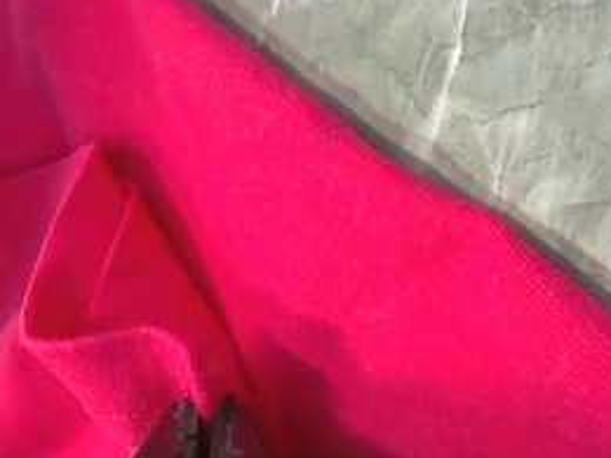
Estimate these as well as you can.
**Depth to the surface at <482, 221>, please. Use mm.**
113

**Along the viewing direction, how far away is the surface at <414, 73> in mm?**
128

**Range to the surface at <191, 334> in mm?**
165

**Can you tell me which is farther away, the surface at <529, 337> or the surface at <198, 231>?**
surface at <198, 231>

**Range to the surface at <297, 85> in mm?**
149

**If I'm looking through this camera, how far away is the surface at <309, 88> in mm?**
151

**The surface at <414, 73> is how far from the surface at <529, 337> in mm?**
41

